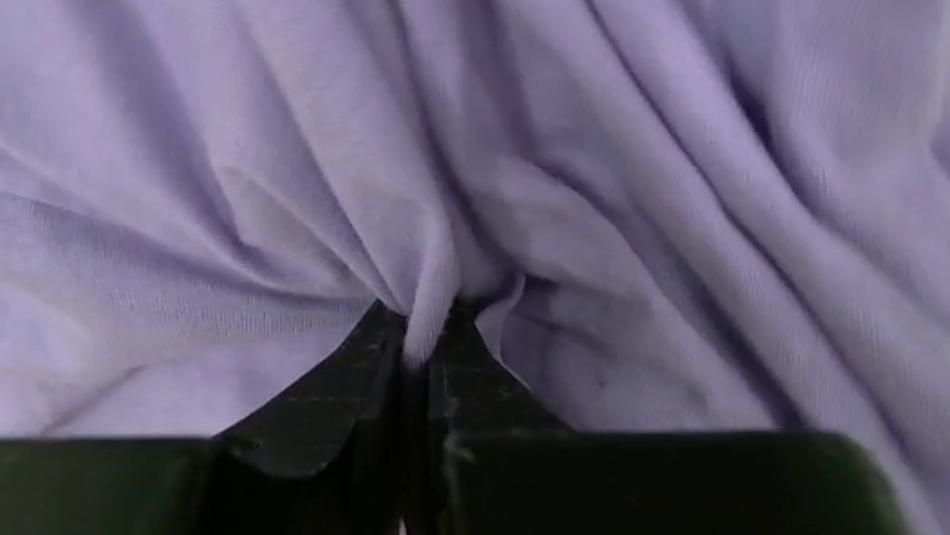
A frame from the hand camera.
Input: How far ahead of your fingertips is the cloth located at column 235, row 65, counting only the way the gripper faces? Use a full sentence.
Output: Measured along the approach axis, the fingertips are short of the cloth located at column 235, row 65 by 2.2 centimeters.
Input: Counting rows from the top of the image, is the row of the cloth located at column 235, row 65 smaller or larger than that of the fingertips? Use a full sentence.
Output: The row number is smaller for the cloth located at column 235, row 65.
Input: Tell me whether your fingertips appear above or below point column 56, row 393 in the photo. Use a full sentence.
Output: In the photo, the fingertips are above point column 56, row 393.
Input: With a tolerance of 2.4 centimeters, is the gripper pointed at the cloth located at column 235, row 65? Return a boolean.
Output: False
